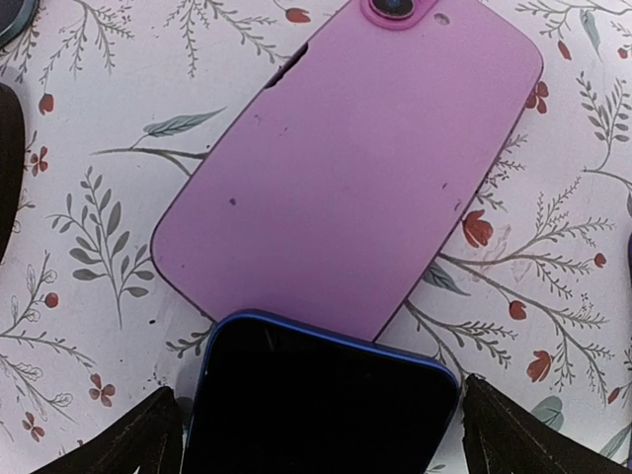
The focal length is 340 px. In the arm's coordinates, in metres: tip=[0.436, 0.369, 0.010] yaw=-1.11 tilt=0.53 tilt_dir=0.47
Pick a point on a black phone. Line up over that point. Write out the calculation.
Black phone: pixel (297, 399)
Where the gripper would land: (321, 407)
Error right in the image ≈ -0.006 m
Error up in the image ≈ 0.008 m
Image right, in the arm's axes = (cos(yaw), sin(yaw)) = (cos(-1.11), sin(-1.11)) = (0.445, -0.896)
Image up, in the arm's axes = (-sin(yaw), cos(yaw)) = (0.896, 0.445)
Move = error right · image right + error up · image up = -0.006 · (0.445, -0.896) + 0.008 · (0.896, 0.445) = (0.004, 0.009) m
Goal = tip + move = (0.436, 0.369) + (0.004, 0.009) = (0.440, 0.378) m
Length of the move = √(0.004² + 0.009²) = 0.010 m
Lined up to begin with (within 0.02 m)? 0.010 < 0.02, so yes
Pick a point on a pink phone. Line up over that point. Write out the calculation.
Pink phone: pixel (319, 209)
Where the gripper would land: (321, 407)
Error right in the image ≈ 0.001 m
Error up in the image ≈ 0.059 m
Image right, in the arm's axes = (cos(yaw), sin(yaw)) = (cos(-1.11), sin(-1.11)) = (0.445, -0.896)
Image up, in the arm's axes = (-sin(yaw), cos(yaw)) = (0.896, 0.445)
Move = error right · image right + error up · image up = 0.001 · (0.445, -0.896) + 0.059 · (0.896, 0.445) = (0.053, 0.025) m
Goal = tip + move = (0.436, 0.369) + (0.053, 0.025) = (0.489, 0.394) m
Length of the move = √(0.053² + 0.025²) = 0.059 m
Lined up to begin with (within 0.02 m)? 0.059 ≥ 0.02, so no
